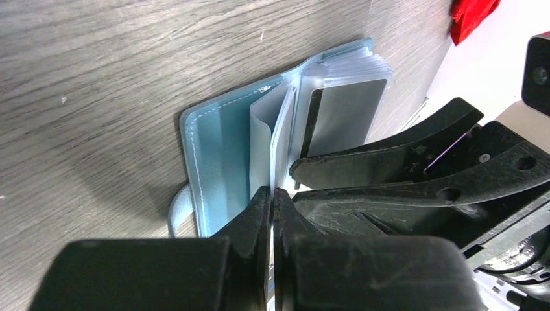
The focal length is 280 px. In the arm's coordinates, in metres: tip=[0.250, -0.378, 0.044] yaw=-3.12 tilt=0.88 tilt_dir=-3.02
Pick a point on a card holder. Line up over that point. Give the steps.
Card holder: pixel (241, 129)
Spot straight below the gripper: (247, 175)
Error right in the image ≈ 0.006 m, ignoring height (the point only appears left of the landing spot because of the viewpoint)
Error up in the image ≈ 0.026 m
Image right, in the arm's axes = (cos(yaw), sin(yaw)) = (cos(-3.12), sin(-3.12)) = (-1.000, -0.022)
Image up, in the arm's axes = (-sin(yaw), cos(yaw)) = (0.022, -1.000)
Move = error right * image right + error up * image up = 0.006 * (-1.000, -0.022) + 0.026 * (0.022, -1.000) = (-0.005, -0.026) m
Target = tip + move = (0.250, -0.378) + (-0.005, -0.026) = (0.245, -0.404) m
Length of the move = sqrt((-0.005)^2 + (-0.026)^2) = 0.026 m
Already lined up (within 0.02 m)? 0.026 >= 0.02, so no
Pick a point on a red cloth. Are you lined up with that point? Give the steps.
Red cloth: pixel (464, 19)
Spot straight below the gripper: (247, 175)
Error right in the image ≈ 0.397 m
Error up in the image ≈ -0.016 m, ignoring height (the point only appears above the landing spot because of the viewpoint)
Image right, in the arm's axes = (cos(yaw), sin(yaw)) = (cos(-3.12), sin(-3.12)) = (-1.000, -0.022)
Image up, in the arm's axes = (-sin(yaw), cos(yaw)) = (0.022, -1.000)
Move = error right * image right + error up * image up = 0.397 * (-1.000, -0.022) + (-0.016) * (0.022, -1.000) = (-0.397, 0.007) m
Target = tip + move = (0.250, -0.378) + (-0.397, 0.007) = (-0.147, -0.371) m
Length of the move = sqrt((-0.397)^2 + 0.007^2) = 0.397 m
Lined up (within 0.02 m)? 0.397 >= 0.02, so no
